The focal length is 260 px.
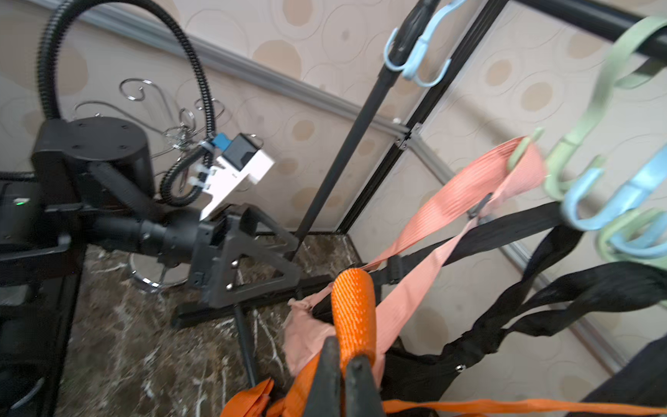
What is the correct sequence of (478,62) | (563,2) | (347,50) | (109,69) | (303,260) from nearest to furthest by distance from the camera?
(563,2) < (109,69) < (347,50) < (478,62) < (303,260)

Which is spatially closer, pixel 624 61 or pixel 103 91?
pixel 624 61

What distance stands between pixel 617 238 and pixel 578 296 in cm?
5.2

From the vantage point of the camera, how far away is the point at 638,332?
16.41 inches

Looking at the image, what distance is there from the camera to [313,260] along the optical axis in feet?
2.70

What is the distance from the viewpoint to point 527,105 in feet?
1.81

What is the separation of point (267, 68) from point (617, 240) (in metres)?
0.55

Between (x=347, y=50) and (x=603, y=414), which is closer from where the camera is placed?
(x=603, y=414)

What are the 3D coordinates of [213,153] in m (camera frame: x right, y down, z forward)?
(-0.125, -0.054, 0.271)

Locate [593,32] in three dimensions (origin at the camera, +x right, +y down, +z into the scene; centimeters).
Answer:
(20.3, -12.9, 19.0)

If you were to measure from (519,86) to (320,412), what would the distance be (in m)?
0.73

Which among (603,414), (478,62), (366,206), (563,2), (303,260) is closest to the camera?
(603,414)

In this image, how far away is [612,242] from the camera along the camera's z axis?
17.8 cm

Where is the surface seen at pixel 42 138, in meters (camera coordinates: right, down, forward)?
(-0.209, -0.047, 0.191)

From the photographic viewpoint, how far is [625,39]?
167 millimetres

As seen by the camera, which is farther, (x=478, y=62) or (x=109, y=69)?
(x=478, y=62)

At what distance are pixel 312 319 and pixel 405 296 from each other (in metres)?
0.16

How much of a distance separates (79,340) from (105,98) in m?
0.39

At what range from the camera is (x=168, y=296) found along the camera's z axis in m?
0.56

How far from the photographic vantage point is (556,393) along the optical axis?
19.92 inches

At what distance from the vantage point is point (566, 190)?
0.694 ft

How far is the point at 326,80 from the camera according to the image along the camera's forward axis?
0.58 m

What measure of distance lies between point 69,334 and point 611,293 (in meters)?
0.72
